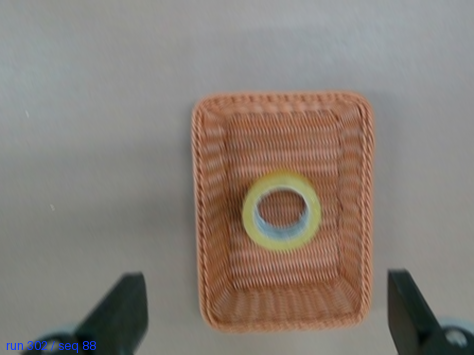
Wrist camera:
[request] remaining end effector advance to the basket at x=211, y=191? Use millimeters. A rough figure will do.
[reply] 409mm
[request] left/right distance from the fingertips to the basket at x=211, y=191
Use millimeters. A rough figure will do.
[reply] Left: 102mm
